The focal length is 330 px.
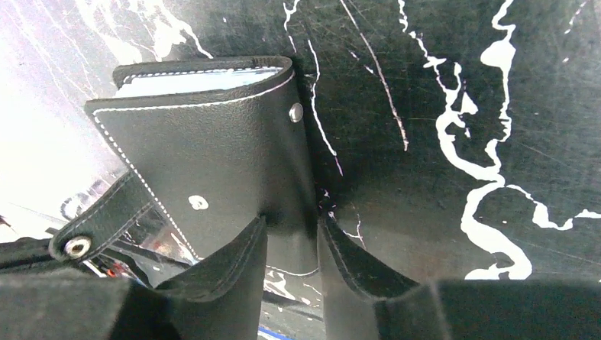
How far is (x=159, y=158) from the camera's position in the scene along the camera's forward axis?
125mm

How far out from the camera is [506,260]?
0.412 feet

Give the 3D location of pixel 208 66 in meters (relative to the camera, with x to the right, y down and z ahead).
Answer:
(-0.032, -0.036, 0.115)

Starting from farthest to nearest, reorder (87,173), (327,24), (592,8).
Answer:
1. (87,173)
2. (327,24)
3. (592,8)

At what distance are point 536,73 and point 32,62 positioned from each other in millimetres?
233

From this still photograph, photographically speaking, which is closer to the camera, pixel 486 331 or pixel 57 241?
pixel 486 331

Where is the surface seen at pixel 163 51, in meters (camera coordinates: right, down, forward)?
(-0.055, -0.047, 0.132)

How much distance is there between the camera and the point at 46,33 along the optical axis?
0.518 feet

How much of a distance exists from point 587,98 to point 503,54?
0.073 ft

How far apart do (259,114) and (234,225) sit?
0.064 metres

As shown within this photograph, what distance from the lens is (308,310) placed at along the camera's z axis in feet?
0.821

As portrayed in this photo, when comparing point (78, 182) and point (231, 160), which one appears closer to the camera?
point (231, 160)

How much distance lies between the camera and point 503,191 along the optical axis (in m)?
0.107

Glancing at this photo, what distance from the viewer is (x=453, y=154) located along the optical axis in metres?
0.106

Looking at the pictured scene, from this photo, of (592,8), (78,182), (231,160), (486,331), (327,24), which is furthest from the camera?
(78,182)

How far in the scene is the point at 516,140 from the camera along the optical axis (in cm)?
9.5

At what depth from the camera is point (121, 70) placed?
0.128 metres

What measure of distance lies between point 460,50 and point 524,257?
0.273ft

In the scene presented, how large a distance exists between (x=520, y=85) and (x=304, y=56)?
0.061 metres

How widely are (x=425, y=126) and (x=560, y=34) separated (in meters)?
0.039

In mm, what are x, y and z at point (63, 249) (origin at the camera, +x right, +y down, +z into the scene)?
(-92, 31, 125)

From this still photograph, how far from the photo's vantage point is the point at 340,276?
0.262ft

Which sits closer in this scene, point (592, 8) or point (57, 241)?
point (592, 8)
